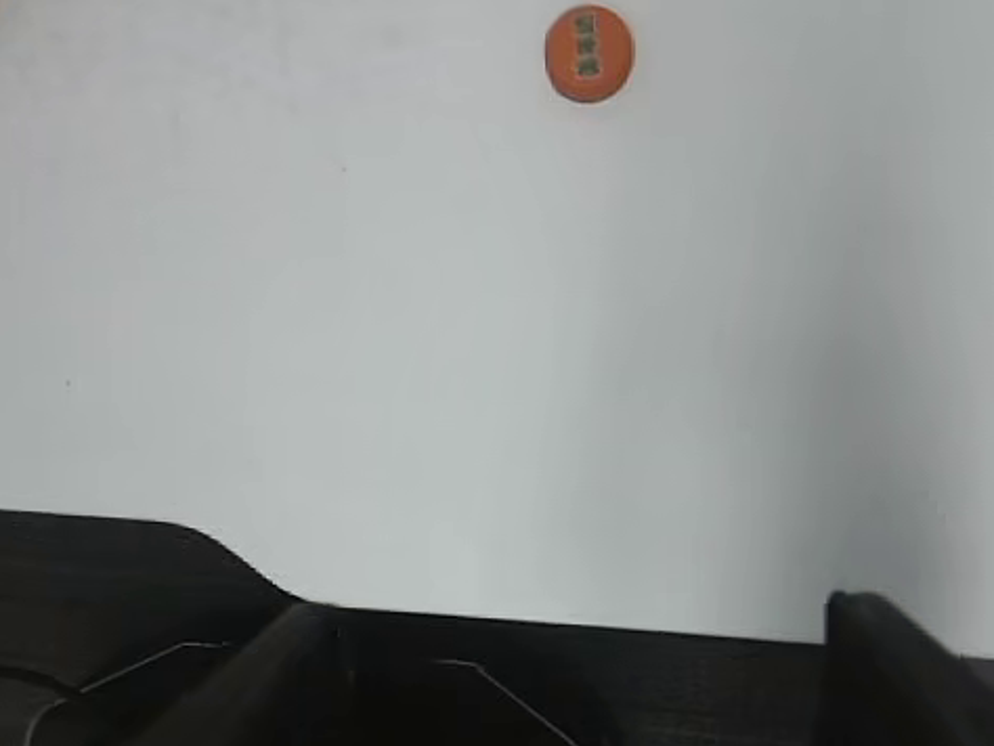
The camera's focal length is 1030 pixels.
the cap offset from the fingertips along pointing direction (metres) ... 0.262
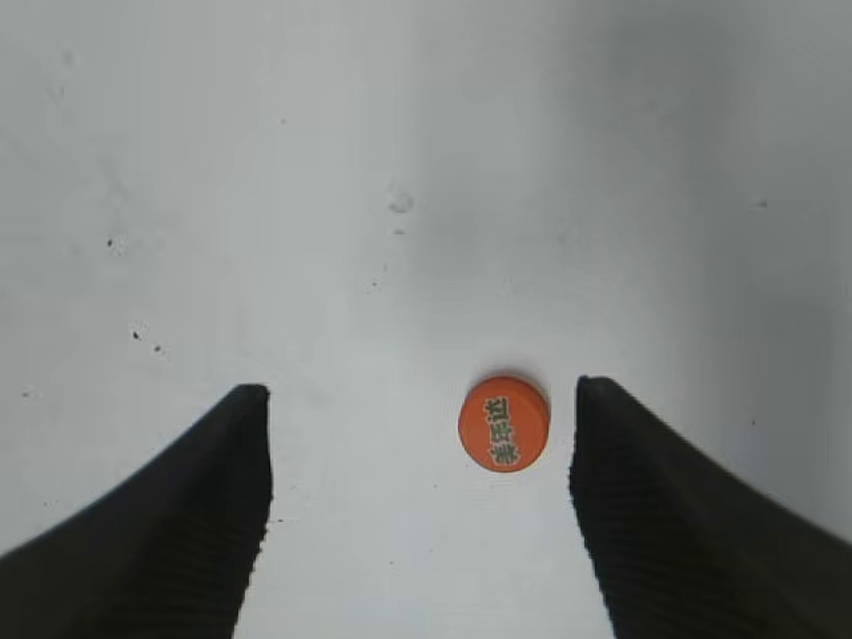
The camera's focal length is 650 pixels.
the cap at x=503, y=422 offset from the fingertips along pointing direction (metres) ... 0.068
